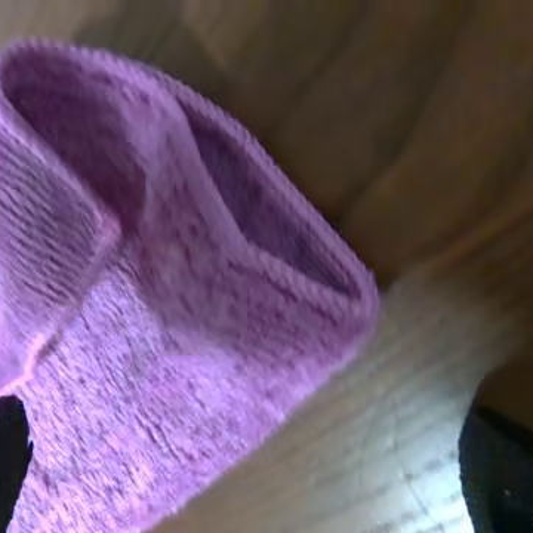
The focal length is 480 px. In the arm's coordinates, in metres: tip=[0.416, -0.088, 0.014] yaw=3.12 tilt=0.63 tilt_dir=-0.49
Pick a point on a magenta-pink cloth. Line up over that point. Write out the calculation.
Magenta-pink cloth: pixel (150, 296)
Going straight down, the gripper lands at: (295, 398)
Gap right in the image ≈ -0.038 m
Gap up in the image ≈ 0.020 m
Image right, in the arm's axes = (cos(yaw), sin(yaw)) = (cos(3.12), sin(3.12)) = (-1.000, 0.022)
Image up, in the arm's axes = (-sin(yaw), cos(yaw)) = (-0.022, -1.000)
Move = gap right × image right + gap up × image up = -0.038 × (-1.000, 0.022) + 0.020 × (-0.022, -1.000) = (0.038, -0.021) m
Goal = tip + move = (0.416, -0.088) + (0.038, -0.021) = (0.454, -0.109) m
Distance to move = √(0.038² + (-0.021)²) = 0.043 m
Lined up before moving (within 0.02 m)? 0.043 ≥ 0.02, so no
